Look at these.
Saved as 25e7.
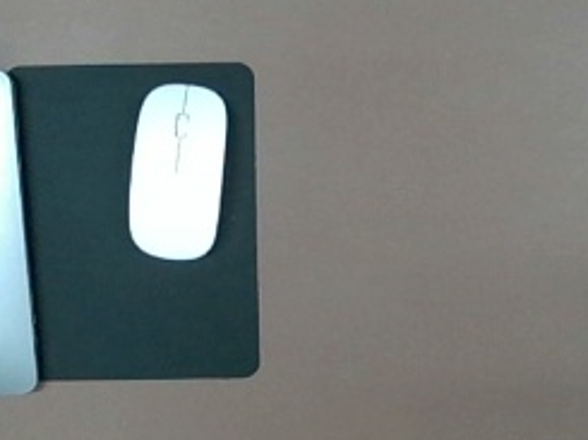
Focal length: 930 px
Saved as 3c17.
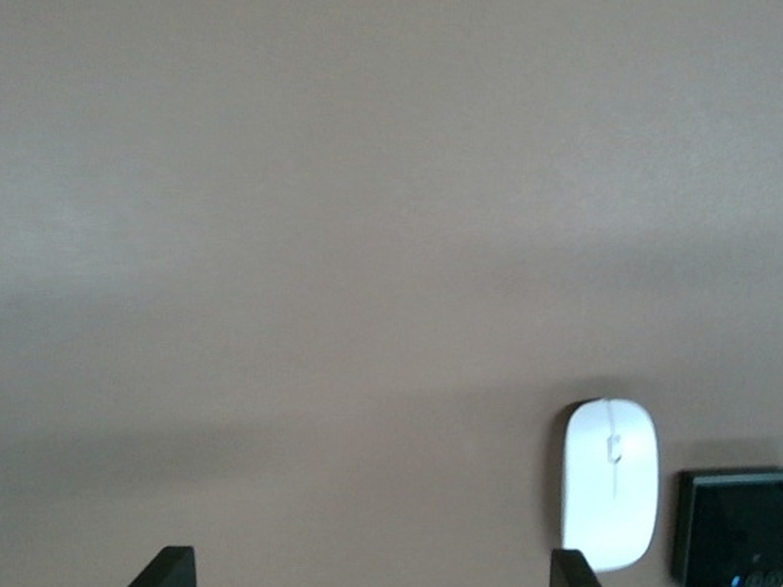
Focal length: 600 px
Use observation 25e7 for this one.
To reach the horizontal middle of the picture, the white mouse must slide right.
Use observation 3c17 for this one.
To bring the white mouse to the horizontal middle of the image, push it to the left.
